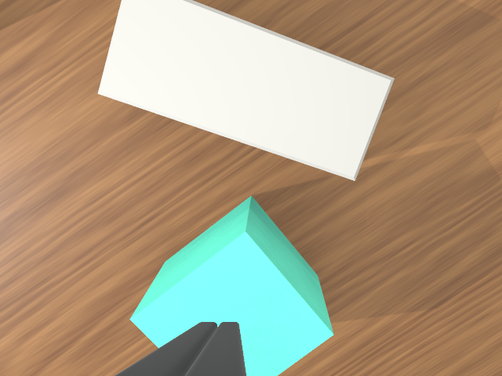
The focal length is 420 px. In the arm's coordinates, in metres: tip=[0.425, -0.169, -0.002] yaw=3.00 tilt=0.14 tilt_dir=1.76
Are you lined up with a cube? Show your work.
Cube: pixel (241, 290)
Going straight down, the gripper lands at: (226, 307)
Error right in the picture: about 0.005 m
Error up in the picture: about 0.007 m
Picture right, in the arm's axes = (cos(yaw), sin(yaw)) = (cos(3.00), sin(3.00)) = (-0.990, 0.141)
Picture up, in the arm's axes = (-sin(yaw), cos(yaw)) = (-0.141, -0.990)
Move = error right * picture right + error up * picture up = 0.005 * (-0.990, 0.141) + 0.007 * (-0.141, -0.990) = (-0.006, -0.006) m
Goal = tip + move = (0.425, -0.169) + (-0.006, -0.006) = (0.419, -0.175) m
Length of the move = sqrt((-0.006)^2 + (-0.006)^2) = 0.008 m
Lined up (within 0.02 m)? 0.008 < 0.02, so yes
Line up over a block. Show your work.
Block: pixel (244, 83)
Going straight down, the gripper lands at: (226, 307)
Error right in the picture: about 0.006 m
Error up in the picture: about 0.079 m
Picture right, in the arm's axes = (cos(yaw), sin(yaw)) = (cos(3.00), sin(3.00)) = (-0.990, 0.141)
Picture up, in the arm's axes = (-sin(yaw), cos(yaw)) = (-0.141, -0.990)
Move = error right * picture right + error up * picture up = 0.006 * (-0.990, 0.141) + 0.079 * (-0.141, -0.990) = (-0.017, -0.077) m
Goal = tip + move = (0.425, -0.169) + (-0.017, -0.077) = (0.408, -0.246) m
Length of the move = sqrt((-0.017)^2 + (-0.077)^2) = 0.079 m
Lined up to begin with (within 0.02 m)? 0.079 >= 0.02, so no
